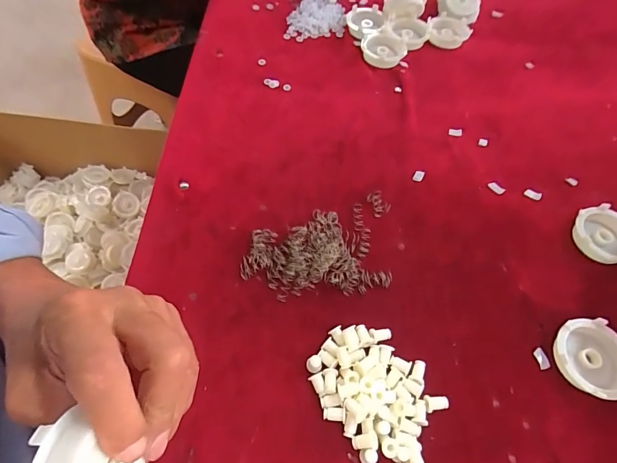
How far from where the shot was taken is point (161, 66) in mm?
686

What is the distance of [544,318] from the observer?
0.31 m

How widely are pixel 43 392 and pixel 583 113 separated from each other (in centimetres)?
57.9

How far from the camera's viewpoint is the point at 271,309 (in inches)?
11.55

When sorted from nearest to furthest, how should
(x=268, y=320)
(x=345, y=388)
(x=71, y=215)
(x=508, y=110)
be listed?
(x=345, y=388) < (x=268, y=320) < (x=508, y=110) < (x=71, y=215)

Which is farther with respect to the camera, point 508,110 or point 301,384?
point 508,110

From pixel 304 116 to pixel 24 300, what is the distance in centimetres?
30.6

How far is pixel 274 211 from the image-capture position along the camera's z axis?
1.115 feet

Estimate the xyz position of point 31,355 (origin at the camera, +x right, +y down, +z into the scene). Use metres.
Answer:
(-0.141, 0.063, 0.185)

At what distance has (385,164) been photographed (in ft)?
1.23

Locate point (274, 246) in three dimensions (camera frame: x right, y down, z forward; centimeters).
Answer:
(-3.0, 1.3, 31.6)

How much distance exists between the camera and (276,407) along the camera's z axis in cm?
25.9

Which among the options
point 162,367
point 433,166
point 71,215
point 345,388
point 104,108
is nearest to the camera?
point 162,367

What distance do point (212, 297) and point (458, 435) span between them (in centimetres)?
20.9

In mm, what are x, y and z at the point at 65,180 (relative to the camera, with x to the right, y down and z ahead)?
(-615, -130, 923)

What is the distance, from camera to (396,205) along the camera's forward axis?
1.161 ft

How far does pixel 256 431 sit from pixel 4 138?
0.99 meters

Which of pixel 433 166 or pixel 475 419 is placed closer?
pixel 475 419

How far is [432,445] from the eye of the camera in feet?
0.83

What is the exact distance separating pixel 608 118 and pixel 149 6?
0.73 meters

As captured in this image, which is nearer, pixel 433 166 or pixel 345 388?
pixel 345 388

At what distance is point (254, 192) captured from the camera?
34.8 cm

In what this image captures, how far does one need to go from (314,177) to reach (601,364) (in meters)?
0.28
